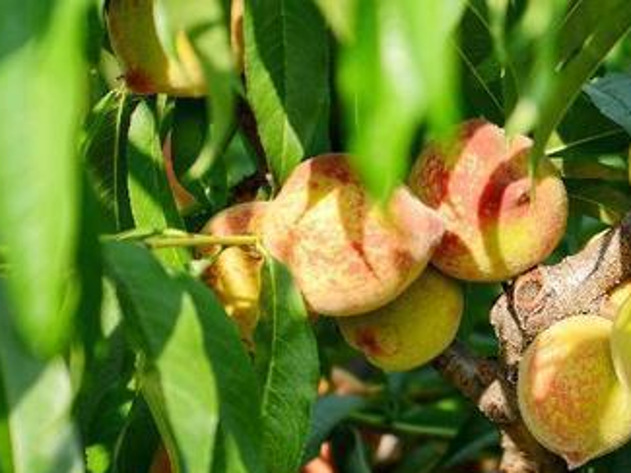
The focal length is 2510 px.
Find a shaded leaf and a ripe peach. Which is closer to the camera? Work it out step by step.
Shaded leaf: at (20, 468), depth: about 83.2 cm
Ripe peach: at (348, 237), depth: about 102.2 cm
Comparison: 83.2 < 102.2
Answer: shaded leaf
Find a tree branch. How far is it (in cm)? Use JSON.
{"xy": [620, 239], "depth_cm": 107.8}
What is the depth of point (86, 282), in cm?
84.6
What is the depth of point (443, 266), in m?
1.091
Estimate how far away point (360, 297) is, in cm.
104.0
